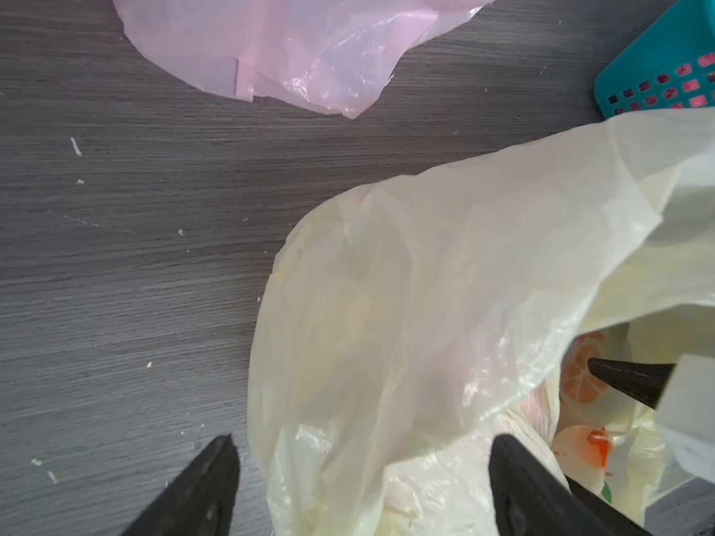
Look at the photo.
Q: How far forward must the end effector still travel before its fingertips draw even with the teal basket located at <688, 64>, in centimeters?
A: 18
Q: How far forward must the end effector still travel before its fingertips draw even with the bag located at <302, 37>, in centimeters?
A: 14
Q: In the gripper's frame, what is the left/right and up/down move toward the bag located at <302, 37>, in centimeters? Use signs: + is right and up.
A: -3, 11
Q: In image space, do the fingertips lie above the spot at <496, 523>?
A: yes
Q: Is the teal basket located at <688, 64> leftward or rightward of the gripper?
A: right
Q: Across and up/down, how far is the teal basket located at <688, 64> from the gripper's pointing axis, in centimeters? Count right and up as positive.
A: 21, 10
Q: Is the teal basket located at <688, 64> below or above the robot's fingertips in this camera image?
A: above
